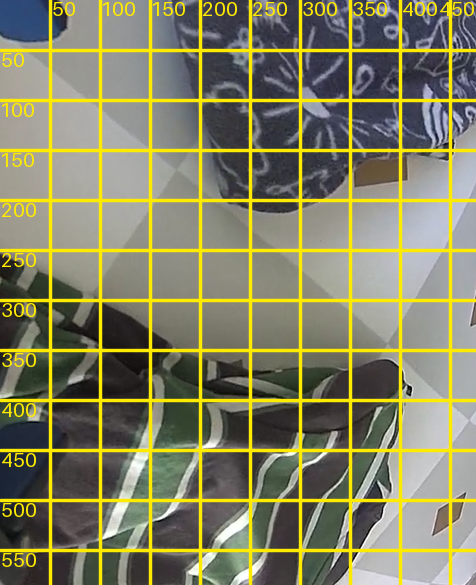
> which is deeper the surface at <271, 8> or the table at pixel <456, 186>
the table at pixel <456, 186>
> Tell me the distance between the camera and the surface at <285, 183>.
around 9.4 in
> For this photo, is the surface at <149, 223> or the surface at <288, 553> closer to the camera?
the surface at <149, 223>
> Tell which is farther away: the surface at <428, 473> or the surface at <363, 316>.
the surface at <428, 473>
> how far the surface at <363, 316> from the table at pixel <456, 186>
around 4.3 in
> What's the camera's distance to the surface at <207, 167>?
around 10.5 in
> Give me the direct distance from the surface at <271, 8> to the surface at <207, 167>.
around 3.2 in
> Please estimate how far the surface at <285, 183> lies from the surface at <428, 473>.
around 14.4 in
